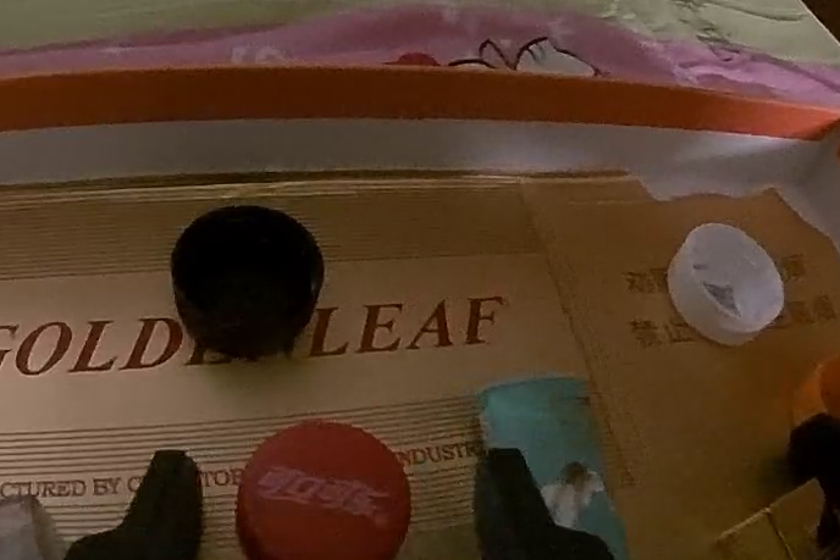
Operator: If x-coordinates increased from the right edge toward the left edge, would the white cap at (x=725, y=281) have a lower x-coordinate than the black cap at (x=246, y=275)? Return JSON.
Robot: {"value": "yes"}
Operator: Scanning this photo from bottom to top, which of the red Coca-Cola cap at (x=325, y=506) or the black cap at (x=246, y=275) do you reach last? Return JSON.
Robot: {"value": "the black cap"}
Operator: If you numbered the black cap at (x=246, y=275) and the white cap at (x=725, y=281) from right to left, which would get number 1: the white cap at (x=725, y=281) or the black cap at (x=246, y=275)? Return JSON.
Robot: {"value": "the white cap"}
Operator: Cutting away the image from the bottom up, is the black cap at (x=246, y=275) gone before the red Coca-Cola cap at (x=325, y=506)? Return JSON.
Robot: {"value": "no"}
